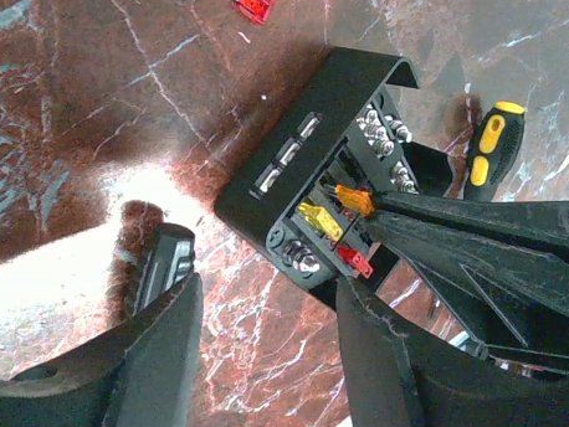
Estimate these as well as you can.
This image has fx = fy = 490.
The surface at column 16, row 381 lies at a distance from the surface at column 88, row 189 of about 8.9 centimetres.
In this image, the depth of the surface at column 414, row 293 is roughly 32.6 centimetres.
The surface at column 103, row 284 lies at roughly 16.6 centimetres from the camera.
The z-distance from the camera to the surface at column 359, row 328 is 10.7 centimetres.
Out of the surface at column 16, row 381 and the surface at column 268, row 211, the one further from the camera is the surface at column 268, row 211.
